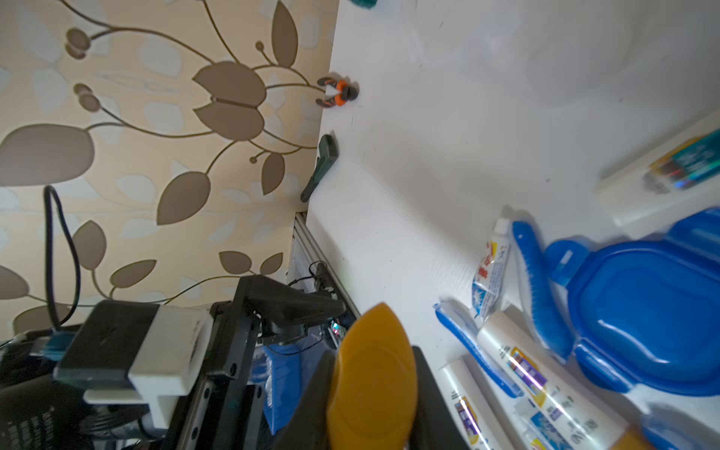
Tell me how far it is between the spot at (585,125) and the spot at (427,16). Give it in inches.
8.5in
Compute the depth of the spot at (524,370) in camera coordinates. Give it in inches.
8.0in
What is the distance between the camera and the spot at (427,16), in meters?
0.296m
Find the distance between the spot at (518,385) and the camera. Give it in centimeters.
21.9cm
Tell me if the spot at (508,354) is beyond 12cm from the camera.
yes
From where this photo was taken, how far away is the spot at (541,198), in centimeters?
20.6cm
